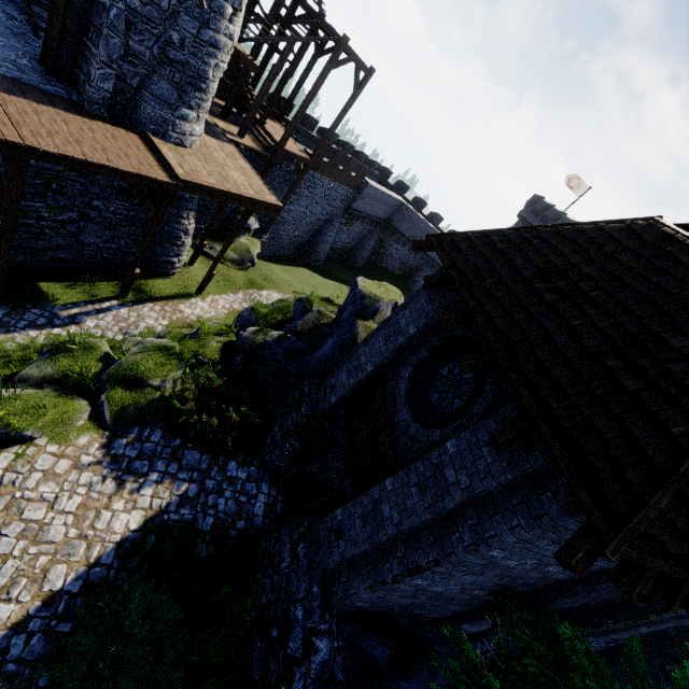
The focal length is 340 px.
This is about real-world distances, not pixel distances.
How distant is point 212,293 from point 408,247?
28092 millimetres

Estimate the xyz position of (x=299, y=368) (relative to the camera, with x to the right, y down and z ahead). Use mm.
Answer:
(-1430, 775, 11023)

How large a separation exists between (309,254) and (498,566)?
30206 millimetres

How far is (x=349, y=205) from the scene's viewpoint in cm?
3105

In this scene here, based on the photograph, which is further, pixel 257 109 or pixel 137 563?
pixel 257 109

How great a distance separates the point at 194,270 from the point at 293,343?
10.7 meters

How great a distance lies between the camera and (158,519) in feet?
25.7

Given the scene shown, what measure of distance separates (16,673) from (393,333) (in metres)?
8.88

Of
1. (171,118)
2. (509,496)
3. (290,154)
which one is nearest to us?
(509,496)

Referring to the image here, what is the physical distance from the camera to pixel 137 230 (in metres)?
14.1

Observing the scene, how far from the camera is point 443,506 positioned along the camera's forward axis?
531cm

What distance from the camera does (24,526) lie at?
6633 millimetres

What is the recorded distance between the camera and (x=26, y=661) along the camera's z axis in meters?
5.50

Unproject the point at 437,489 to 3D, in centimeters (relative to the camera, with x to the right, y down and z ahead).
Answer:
(149, 232, 552)

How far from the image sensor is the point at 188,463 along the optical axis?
29.5 feet

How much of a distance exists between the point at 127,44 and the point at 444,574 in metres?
15.4

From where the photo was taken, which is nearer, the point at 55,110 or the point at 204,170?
the point at 55,110

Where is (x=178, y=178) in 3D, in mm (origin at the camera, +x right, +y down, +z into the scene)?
(-5432, -5432, 11250)

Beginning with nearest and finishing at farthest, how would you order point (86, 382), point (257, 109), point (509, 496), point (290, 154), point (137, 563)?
point (509, 496)
point (137, 563)
point (86, 382)
point (257, 109)
point (290, 154)

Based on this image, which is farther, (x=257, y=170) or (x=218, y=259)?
(x=257, y=170)

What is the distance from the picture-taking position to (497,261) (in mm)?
7047

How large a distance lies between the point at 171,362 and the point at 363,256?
31.6 m

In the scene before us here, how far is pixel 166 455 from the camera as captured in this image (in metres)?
8.83
